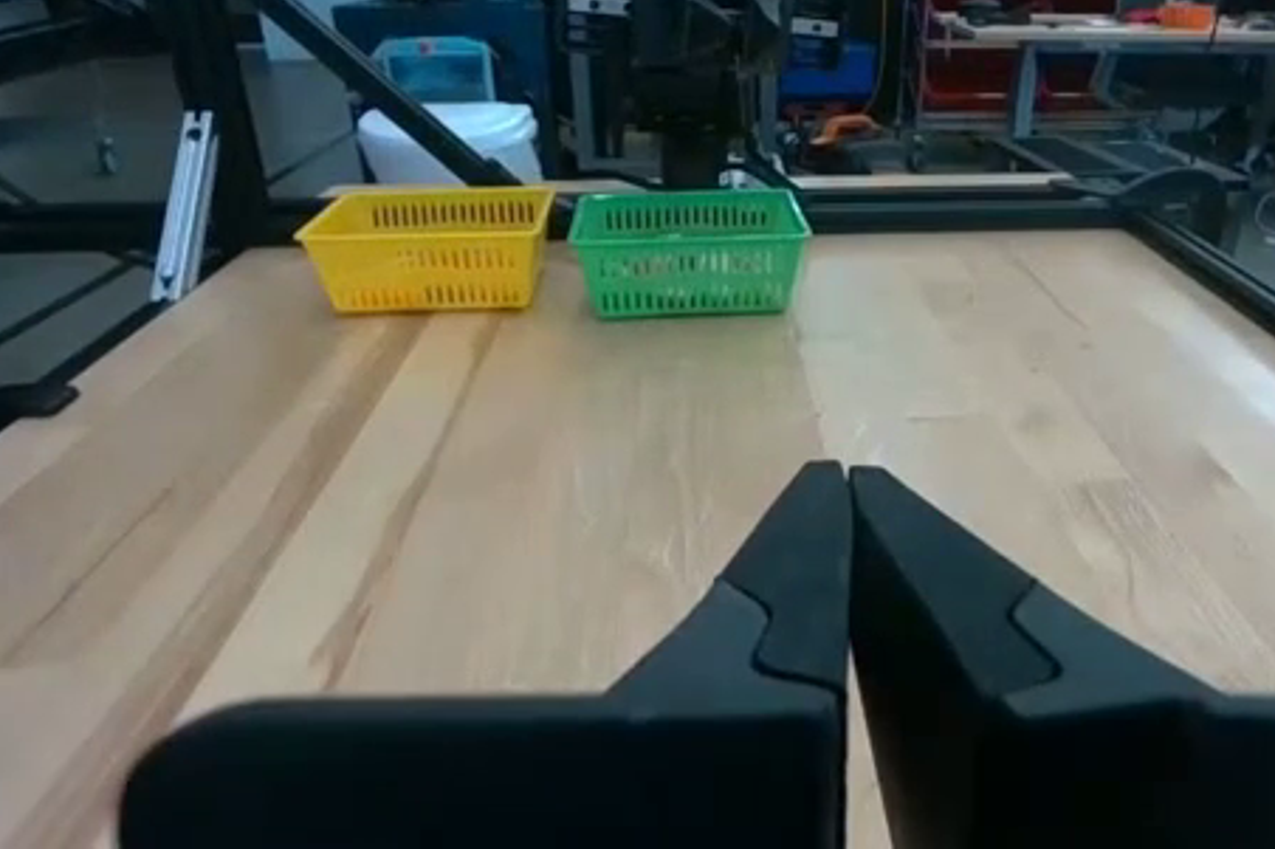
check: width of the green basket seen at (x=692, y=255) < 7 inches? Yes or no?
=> yes
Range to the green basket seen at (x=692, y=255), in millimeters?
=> Looks like 571 millimeters.
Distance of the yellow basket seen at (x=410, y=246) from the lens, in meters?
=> That's 0.567 meters.
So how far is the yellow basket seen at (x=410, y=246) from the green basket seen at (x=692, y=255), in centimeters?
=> About 17.5 centimeters, straight-line.
